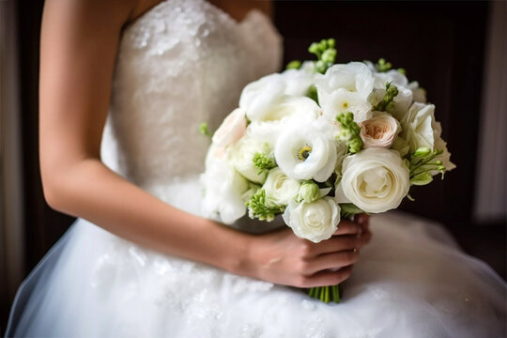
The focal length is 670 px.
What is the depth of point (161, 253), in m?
0.808
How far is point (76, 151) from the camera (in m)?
0.767
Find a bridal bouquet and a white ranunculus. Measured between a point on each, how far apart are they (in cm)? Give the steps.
Bridal bouquet: at (323, 146), depth ≈ 65.0 cm
White ranunculus: at (374, 180), depth ≈ 64.9 cm
Gap across the image ≈ 5.9 cm
Depth gap = 65.0 − 64.9 = 0.1 cm
Straight-line distance = √(gap across the image² + depth gap²) = √(5.9² + 0.1²) = 5.9 cm
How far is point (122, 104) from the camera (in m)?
0.862
